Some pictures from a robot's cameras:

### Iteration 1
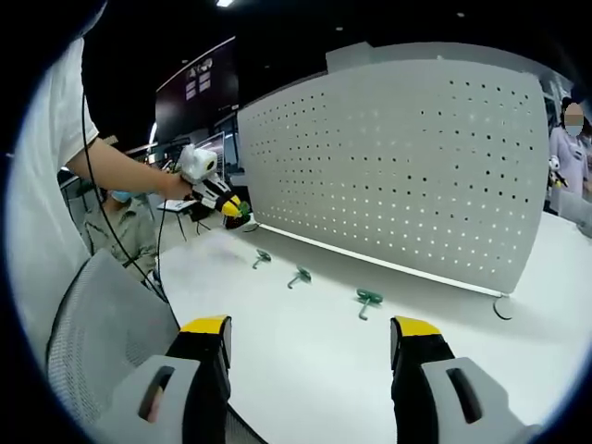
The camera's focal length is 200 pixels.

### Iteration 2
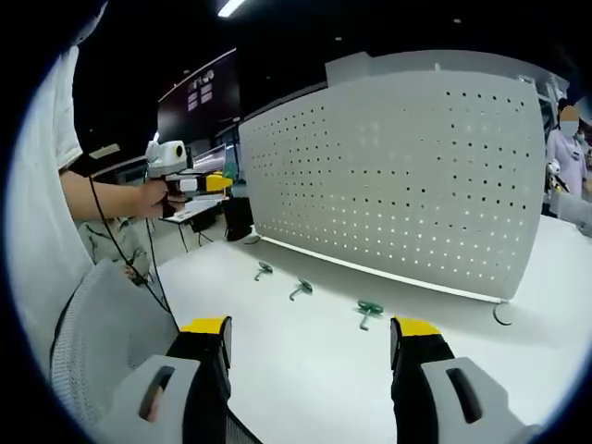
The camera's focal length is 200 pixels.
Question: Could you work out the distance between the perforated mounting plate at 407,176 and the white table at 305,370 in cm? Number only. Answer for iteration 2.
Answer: 32


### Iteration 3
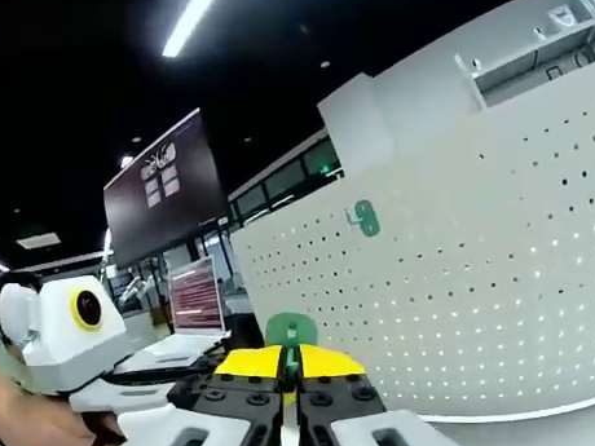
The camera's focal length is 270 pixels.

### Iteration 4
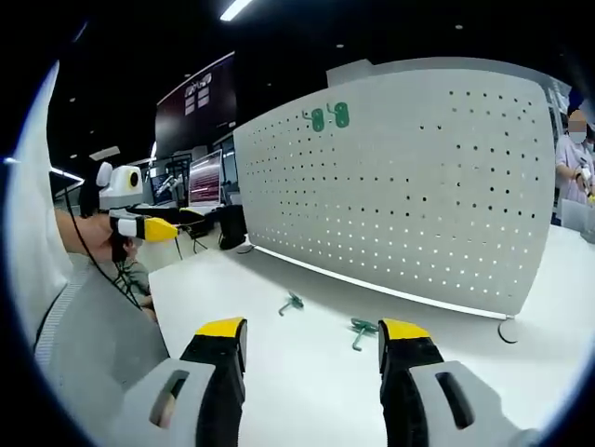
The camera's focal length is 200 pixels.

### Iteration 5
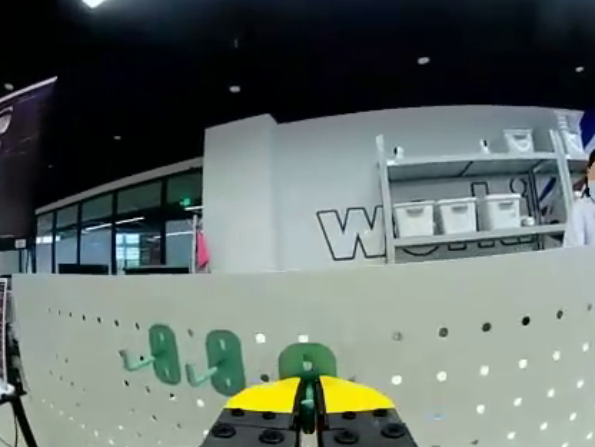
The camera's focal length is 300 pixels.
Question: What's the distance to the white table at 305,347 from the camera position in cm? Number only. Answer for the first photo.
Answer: 22

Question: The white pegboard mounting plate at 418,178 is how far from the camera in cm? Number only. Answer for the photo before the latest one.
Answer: 24


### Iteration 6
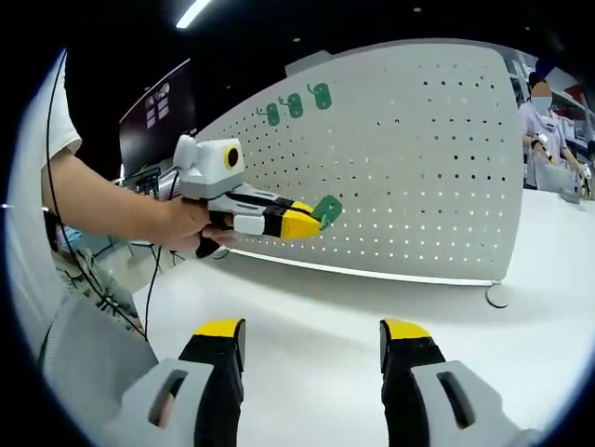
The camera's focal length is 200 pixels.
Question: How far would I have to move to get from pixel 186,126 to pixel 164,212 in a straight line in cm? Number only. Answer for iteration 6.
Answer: 57

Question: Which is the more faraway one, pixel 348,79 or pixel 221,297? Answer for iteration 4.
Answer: pixel 348,79

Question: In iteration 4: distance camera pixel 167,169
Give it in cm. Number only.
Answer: 399

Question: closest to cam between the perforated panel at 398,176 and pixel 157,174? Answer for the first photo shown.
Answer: perforated panel at 398,176

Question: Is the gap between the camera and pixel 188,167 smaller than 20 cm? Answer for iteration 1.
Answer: No.

